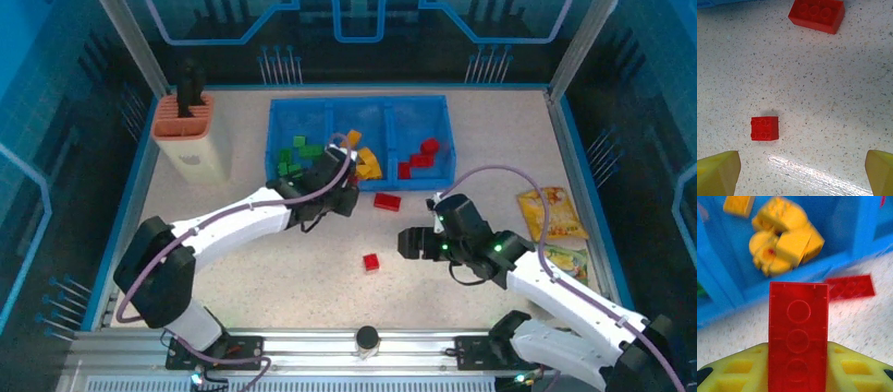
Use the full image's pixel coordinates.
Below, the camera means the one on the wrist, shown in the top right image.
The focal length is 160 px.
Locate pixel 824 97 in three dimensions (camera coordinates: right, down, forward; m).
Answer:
(0.036, -0.001, 0.198)

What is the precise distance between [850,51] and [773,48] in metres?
0.11

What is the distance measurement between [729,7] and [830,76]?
0.23 metres

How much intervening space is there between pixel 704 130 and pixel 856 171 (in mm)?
256

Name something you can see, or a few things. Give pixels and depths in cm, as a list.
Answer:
- flat red lego [817, 15]: 19.2 cm
- small square red lego [765, 128]: 20.8 cm

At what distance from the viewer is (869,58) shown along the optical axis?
180 mm

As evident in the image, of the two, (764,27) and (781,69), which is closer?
(781,69)

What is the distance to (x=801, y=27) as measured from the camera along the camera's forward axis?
0.22 meters

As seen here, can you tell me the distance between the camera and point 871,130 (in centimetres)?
17.1

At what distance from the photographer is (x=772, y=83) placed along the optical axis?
234 mm

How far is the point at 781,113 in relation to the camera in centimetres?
22.2

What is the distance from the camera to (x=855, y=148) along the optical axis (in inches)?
6.91

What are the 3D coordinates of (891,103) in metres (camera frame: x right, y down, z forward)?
(0.102, 0.006, 0.166)

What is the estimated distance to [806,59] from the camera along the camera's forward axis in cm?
21.5

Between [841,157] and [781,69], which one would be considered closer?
[841,157]

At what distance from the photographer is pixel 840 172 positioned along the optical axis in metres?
0.18

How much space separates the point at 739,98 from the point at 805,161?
14.2 centimetres

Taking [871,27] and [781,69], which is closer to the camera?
[871,27]
